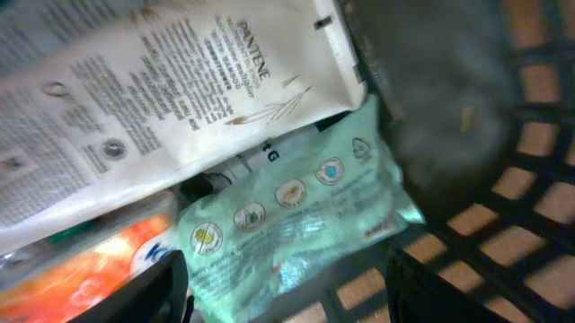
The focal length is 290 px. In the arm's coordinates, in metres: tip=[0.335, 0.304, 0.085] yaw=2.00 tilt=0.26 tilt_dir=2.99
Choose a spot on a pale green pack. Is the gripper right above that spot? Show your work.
Pale green pack: at (318, 205)
Going straight down, the gripper lands at: (276, 228)
Error right in the picture ~ 0.018 m
Error up in the picture ~ 0.008 m
Picture right, in the arm's axes = (cos(yaw), sin(yaw)) = (cos(2.00), sin(2.00)) = (-0.416, 0.909)
Picture up, in the arm's axes = (-sin(yaw), cos(yaw)) = (-0.909, -0.416)
Move = error right * picture right + error up * picture up = 0.018 * (-0.416, 0.909) + 0.008 * (-0.909, -0.416) = (-0.015, 0.013) m
New position = tip + move = (0.335, 0.304) + (-0.015, 0.013) = (0.320, 0.317) m
Distance to move = sqrt((-0.015)**2 + 0.013**2) = 0.01985 m
Lined up (within 0.02 m)? 0.01985 < 0.02, so yes
